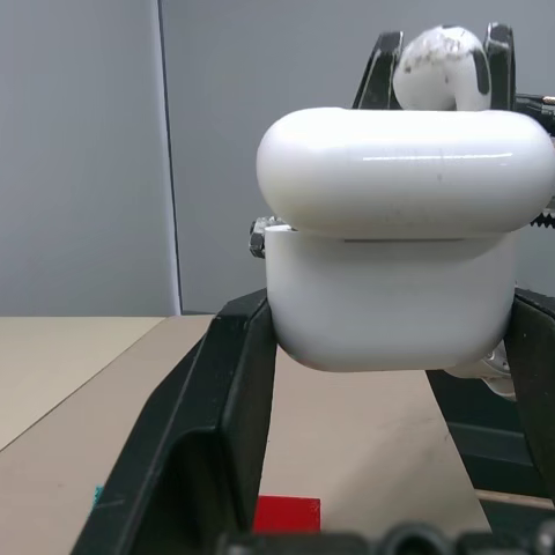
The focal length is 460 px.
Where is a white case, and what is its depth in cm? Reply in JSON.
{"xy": [397, 248], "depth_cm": 8.0}
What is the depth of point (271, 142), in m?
0.07
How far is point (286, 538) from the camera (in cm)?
4.5
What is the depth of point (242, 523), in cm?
6.9
